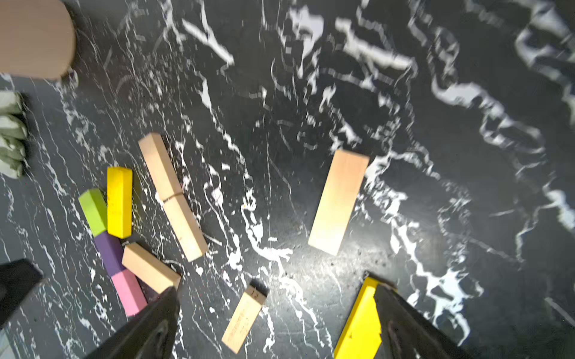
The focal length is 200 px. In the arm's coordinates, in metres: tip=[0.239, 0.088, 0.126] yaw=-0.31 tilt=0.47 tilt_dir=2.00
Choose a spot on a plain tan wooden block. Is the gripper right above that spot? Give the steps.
Plain tan wooden block: at (348, 167)
Where the gripper would land: (315, 225)
Error right in the image ≈ 0.027 m
Error up in the image ≈ 0.053 m
Image right, in the arm's axes = (cos(yaw), sin(yaw)) = (cos(-0.31), sin(-0.31)) = (0.952, -0.305)
Image up, in the arm's axes = (-sin(yaw), cos(yaw)) = (0.305, 0.952)
Move = error right · image right + error up · image up = 0.027 · (0.952, -0.305) + 0.053 · (0.305, 0.952) = (0.042, 0.042) m
Target = tip + move = (0.239, 0.088) + (0.042, 0.042) = (0.281, 0.130) m
Length of the move = √(0.042² + 0.042²) = 0.059 m
Lined up (within 0.02 m)? 0.059 ≥ 0.02, so no
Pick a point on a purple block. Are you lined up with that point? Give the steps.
Purple block: at (108, 246)
Where the gripper would land: (315, 225)
Error right in the image ≈ -0.304 m
Error up in the image ≈ -0.065 m
Image right, in the arm's axes = (cos(yaw), sin(yaw)) = (cos(-0.31), sin(-0.31)) = (0.952, -0.305)
Image up, in the arm's axes = (-sin(yaw), cos(yaw)) = (0.305, 0.952)
Move = error right · image right + error up · image up = -0.304 · (0.952, -0.305) + (-0.065) · (0.305, 0.952) = (-0.309, 0.031) m
Target = tip + move = (0.239, 0.088) + (-0.309, 0.031) = (-0.070, 0.119) m
Length of the move = √((-0.309)² + 0.031²) = 0.311 m
Lined up (within 0.02 m)? 0.311 ≥ 0.02, so no
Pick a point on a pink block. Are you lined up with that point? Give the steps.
Pink block: at (126, 284)
Where the gripper would land: (315, 225)
Error right in the image ≈ -0.274 m
Error up in the image ≈ -0.117 m
Image right, in the arm's axes = (cos(yaw), sin(yaw)) = (cos(-0.31), sin(-0.31)) = (0.952, -0.305)
Image up, in the arm's axes = (-sin(yaw), cos(yaw)) = (0.305, 0.952)
Move = error right · image right + error up · image up = -0.274 · (0.952, -0.305) + (-0.117) · (0.305, 0.952) = (-0.297, -0.028) m
Target = tip + move = (0.239, 0.088) + (-0.297, -0.028) = (-0.058, 0.060) m
Length of the move = √((-0.297)² + (-0.028)²) = 0.298 m
Lined up (within 0.02 m)? 0.298 ≥ 0.02, so no
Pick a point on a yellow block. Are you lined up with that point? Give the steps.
Yellow block: at (118, 173)
Where the gripper would land: (315, 225)
Error right in the image ≈ -0.267 m
Error up in the image ≈ 0.036 m
Image right, in the arm's axes = (cos(yaw), sin(yaw)) = (cos(-0.31), sin(-0.31)) = (0.952, -0.305)
Image up, in the arm's axes = (-sin(yaw), cos(yaw)) = (0.305, 0.952)
Move = error right · image right + error up · image up = -0.267 · (0.952, -0.305) + 0.036 · (0.305, 0.952) = (-0.243, 0.116) m
Target = tip + move = (0.239, 0.088) + (-0.243, 0.116) = (-0.004, 0.204) m
Length of the move = √((-0.243)² + 0.116²) = 0.269 m
Lined up (within 0.02 m)? 0.269 ≥ 0.02, so no
